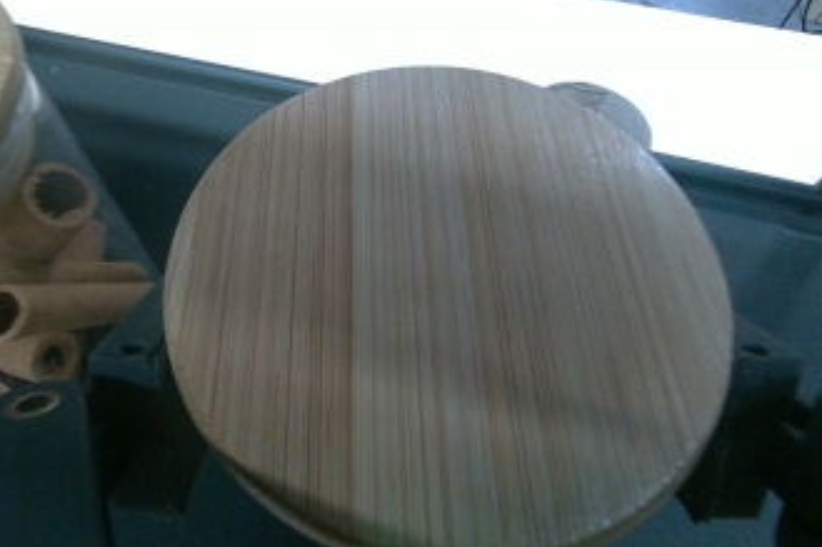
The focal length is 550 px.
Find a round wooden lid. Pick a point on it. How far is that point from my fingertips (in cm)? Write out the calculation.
Where the fingertips would meet: at (406, 280), depth: about 11.2 cm
Round wooden lid: at (450, 315), depth: about 5.7 cm
Forward = object depth - fingertip depth = 5.7 - 11.2 = -5.5 cm
Right of the fingertips: about 0.0 cm
Down from the fingertips: about 0.0 cm
Distance = sqrt(forward^2 + right^2 + down^2) = sqrt((-5.5)^2 + 0.0^2 + 0.0^2) = 5.5 cm
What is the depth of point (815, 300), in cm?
15.9
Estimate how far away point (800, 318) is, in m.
0.156
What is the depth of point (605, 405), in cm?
5.3
